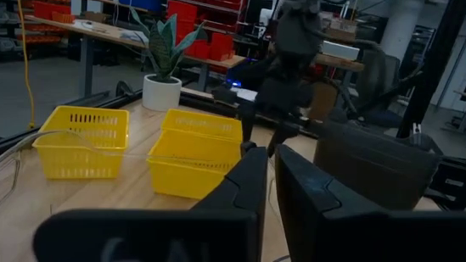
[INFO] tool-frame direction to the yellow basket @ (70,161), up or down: down
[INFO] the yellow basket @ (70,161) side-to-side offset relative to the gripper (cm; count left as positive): +25
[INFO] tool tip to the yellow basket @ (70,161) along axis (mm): 222
